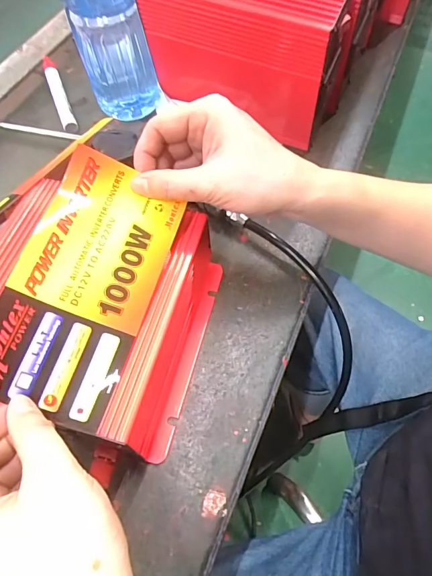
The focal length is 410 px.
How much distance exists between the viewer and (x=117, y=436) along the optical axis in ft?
0.757

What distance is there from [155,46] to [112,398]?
317 millimetres

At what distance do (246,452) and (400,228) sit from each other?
0.193 m

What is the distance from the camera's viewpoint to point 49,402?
0.231 meters

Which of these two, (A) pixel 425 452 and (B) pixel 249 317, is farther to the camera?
(B) pixel 249 317

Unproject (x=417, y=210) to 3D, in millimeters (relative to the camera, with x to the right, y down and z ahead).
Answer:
(145, -56, 297)

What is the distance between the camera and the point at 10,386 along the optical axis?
0.223 metres

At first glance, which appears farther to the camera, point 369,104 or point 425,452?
point 369,104

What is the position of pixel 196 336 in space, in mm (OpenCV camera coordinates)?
(-15, 38, 327)

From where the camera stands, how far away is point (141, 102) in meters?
0.430

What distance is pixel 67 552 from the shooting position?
0.543 feet

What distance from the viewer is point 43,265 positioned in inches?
9.78

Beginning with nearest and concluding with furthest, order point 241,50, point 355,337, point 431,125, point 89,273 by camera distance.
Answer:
point 89,273, point 241,50, point 355,337, point 431,125

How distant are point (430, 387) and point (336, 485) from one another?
22.11 inches

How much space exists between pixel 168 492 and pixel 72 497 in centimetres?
10.7

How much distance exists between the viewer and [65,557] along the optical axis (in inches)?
6.48

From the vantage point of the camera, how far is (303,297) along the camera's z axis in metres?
0.346

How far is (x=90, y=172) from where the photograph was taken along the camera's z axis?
270 mm

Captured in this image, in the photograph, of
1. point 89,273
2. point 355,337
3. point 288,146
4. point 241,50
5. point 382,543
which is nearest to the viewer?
point 89,273

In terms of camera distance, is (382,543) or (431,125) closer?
(382,543)

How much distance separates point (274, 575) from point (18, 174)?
47.6cm

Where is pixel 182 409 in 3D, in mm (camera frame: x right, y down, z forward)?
(-24, 88, 301)

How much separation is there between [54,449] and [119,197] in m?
0.159
